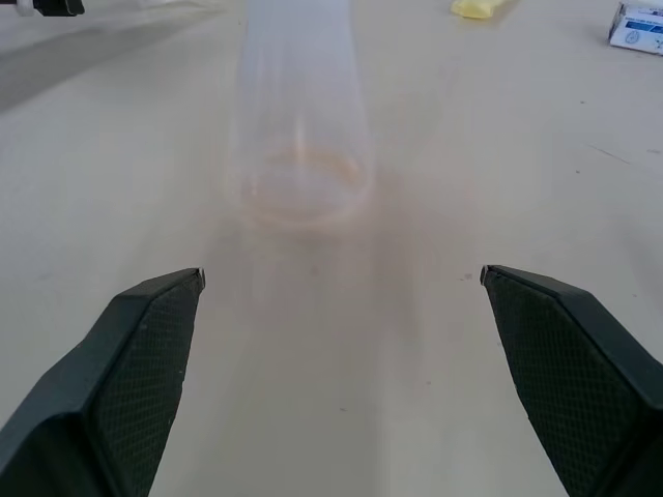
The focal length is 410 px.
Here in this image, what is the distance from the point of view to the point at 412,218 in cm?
23.5

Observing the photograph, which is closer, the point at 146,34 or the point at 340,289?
the point at 340,289

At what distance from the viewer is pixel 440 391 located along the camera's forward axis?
0.16 m

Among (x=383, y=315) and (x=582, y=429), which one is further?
(x=383, y=315)

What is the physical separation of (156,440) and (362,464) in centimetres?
9.2

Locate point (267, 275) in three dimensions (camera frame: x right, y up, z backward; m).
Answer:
(-0.028, -0.014, -0.200)

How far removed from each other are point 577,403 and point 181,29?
46.9cm

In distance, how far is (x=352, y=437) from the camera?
0.487ft

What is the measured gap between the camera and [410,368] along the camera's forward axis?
168mm

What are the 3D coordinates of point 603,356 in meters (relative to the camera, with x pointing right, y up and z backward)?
(0.043, -0.017, -0.062)

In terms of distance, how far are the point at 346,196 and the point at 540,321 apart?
17.7 cm

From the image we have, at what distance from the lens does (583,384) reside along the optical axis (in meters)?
0.07

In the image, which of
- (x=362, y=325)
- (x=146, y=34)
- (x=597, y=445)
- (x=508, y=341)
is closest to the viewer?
(x=597, y=445)

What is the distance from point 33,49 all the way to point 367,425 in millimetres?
437

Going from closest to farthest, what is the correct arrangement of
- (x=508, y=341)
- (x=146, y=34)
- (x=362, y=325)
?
(x=508, y=341) < (x=362, y=325) < (x=146, y=34)

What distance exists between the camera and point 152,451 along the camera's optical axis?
7.0cm

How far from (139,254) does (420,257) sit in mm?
143

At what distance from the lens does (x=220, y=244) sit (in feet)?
0.70

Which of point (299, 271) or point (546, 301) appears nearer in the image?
point (546, 301)

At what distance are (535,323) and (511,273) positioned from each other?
0.02m

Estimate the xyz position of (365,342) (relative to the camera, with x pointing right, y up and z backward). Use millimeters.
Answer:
(17, -41, -176)

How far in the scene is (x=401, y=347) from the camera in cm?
17.5

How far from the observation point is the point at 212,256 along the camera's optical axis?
0.21 meters
